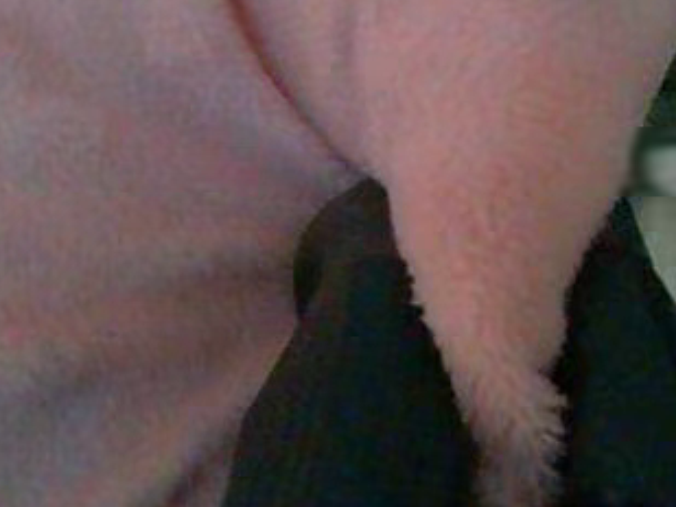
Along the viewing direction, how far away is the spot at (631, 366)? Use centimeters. 6.2 centimeters.
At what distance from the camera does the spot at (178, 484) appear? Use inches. About 3.1 inches from the camera.
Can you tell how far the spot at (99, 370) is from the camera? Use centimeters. Close to 8.2 centimeters.
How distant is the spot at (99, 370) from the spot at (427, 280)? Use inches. Just about 1.3 inches.
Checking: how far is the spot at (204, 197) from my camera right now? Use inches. Somewhere near 3.6 inches.
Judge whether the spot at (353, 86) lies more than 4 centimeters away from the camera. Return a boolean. true
